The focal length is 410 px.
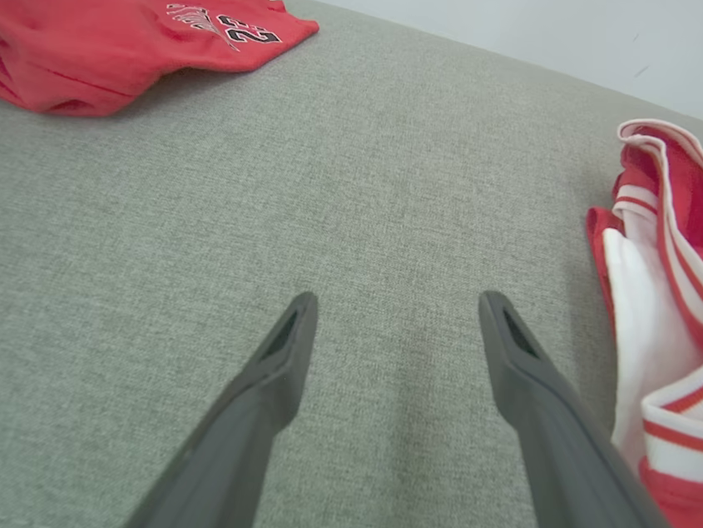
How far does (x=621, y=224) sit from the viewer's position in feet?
0.541

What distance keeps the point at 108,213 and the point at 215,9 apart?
174mm

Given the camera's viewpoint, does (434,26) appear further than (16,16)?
Yes

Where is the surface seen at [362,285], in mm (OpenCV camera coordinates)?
(4, 8, 152)

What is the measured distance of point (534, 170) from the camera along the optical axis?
207 mm

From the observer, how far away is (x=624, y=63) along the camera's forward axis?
501 millimetres

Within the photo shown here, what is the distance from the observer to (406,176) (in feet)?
0.621

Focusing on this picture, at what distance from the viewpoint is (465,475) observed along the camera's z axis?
11.9 centimetres

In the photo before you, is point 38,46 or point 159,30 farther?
point 159,30

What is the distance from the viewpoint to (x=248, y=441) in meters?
0.070

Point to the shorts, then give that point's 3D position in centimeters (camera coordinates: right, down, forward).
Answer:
(77, 33), at (-11.2, -9.4, 17.2)

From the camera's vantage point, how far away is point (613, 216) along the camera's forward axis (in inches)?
6.71

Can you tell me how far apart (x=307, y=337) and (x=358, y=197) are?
95 millimetres

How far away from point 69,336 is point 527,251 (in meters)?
0.170

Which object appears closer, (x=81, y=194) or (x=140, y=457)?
(x=140, y=457)

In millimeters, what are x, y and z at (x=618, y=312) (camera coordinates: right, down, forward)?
(93, 17, 132)

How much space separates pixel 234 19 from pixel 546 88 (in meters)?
0.221

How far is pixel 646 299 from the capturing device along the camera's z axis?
0.438 ft
